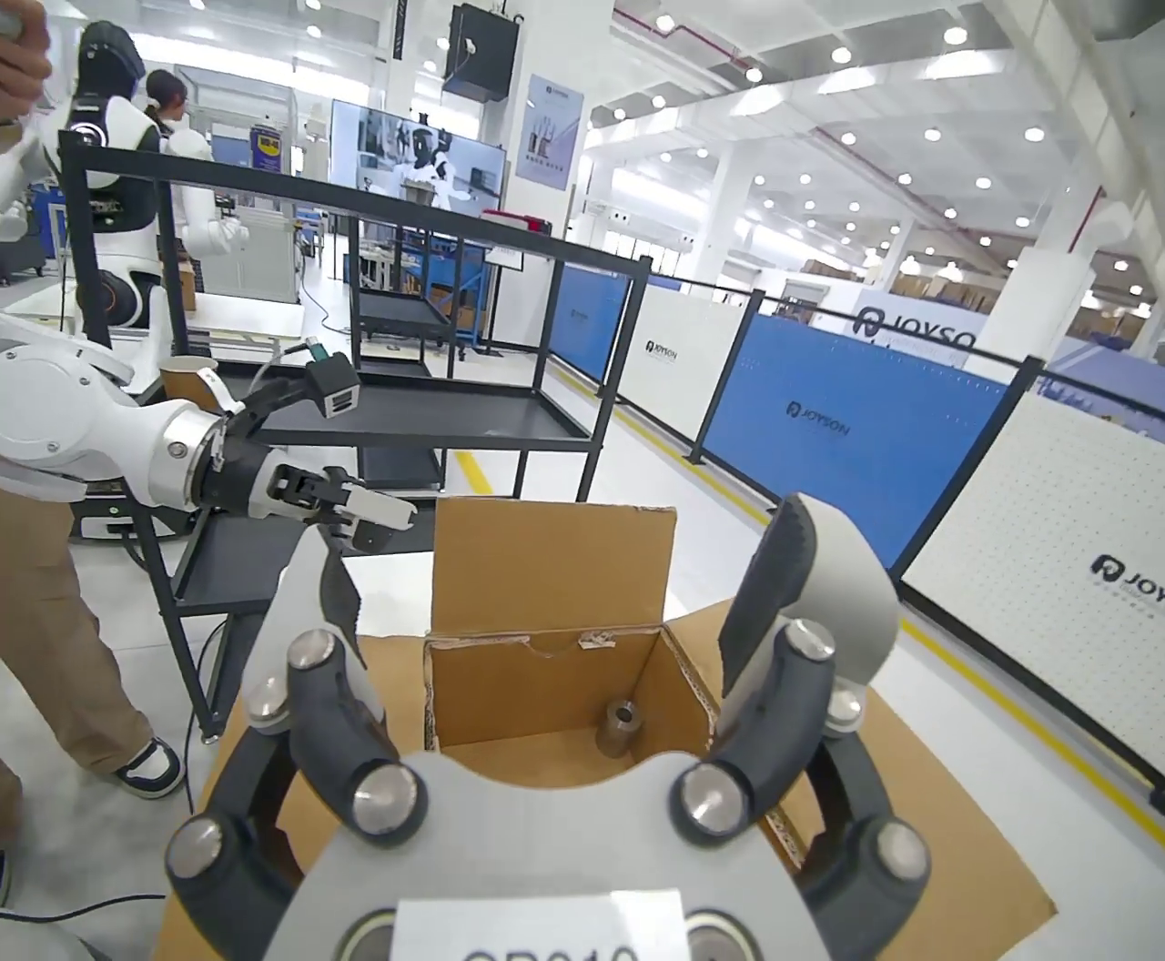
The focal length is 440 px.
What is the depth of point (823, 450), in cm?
234.5
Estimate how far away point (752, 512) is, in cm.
250.5
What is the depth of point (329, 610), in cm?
9.4
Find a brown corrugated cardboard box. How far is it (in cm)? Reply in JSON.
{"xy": [548, 599], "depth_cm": 40.0}
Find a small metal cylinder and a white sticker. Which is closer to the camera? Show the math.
Small metal cylinder: pixel (621, 722), depth ≈ 45.0 cm
White sticker: pixel (621, 925), depth ≈ 5.0 cm
Comparison: 5.0 < 45.0
Closer to the camera: white sticker
